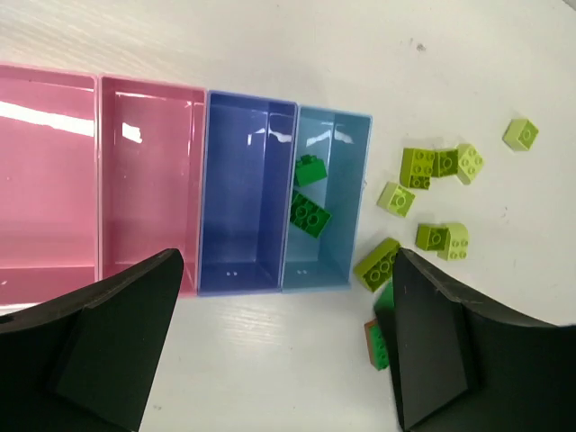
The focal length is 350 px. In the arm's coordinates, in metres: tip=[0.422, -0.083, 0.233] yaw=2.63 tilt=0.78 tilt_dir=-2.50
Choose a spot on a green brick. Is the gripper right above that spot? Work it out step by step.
Green brick: pixel (310, 168)
Where the gripper would land: (198, 198)
Gap right in the picture: about 0.104 m
Gap up in the picture: about 0.029 m
Picture right, in the arm's axes = (cos(yaw), sin(yaw)) = (cos(2.63), sin(2.63)) = (-0.872, 0.490)
Picture up, in the arm's axes = (-sin(yaw), cos(yaw)) = (-0.490, -0.872)
Move = gap right * picture right + gap up * picture up = 0.104 * (-0.872, 0.490) + 0.029 * (-0.490, -0.872) = (-0.105, 0.026) m
Target = tip + move = (0.422, -0.083) + (-0.105, 0.026) = (0.317, -0.057) m
Length of the move = sqrt((-0.105)^2 + 0.026^2) = 0.108 m
Lined up (within 0.02 m)? 0.108 >= 0.02, so no
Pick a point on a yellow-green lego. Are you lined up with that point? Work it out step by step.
Yellow-green lego: pixel (373, 270)
Where the gripper would land: (198, 198)
Gap right in the picture: about 0.197 m
Gap up in the picture: about -0.092 m
Picture right, in the arm's axes = (cos(yaw), sin(yaw)) = (cos(2.63), sin(2.63)) = (-0.872, 0.490)
Picture up, in the arm's axes = (-sin(yaw), cos(yaw)) = (-0.490, -0.872)
Move = gap right * picture right + gap up * picture up = 0.197 * (-0.872, 0.490) + (-0.092) * (-0.490, -0.872) = (-0.127, 0.177) m
Target = tip + move = (0.422, -0.083) + (-0.127, 0.177) = (0.295, 0.094) m
Length of the move = sqrt((-0.127)^2 + 0.177^2) = 0.218 m
Lined up (within 0.02 m)? 0.218 >= 0.02, so no
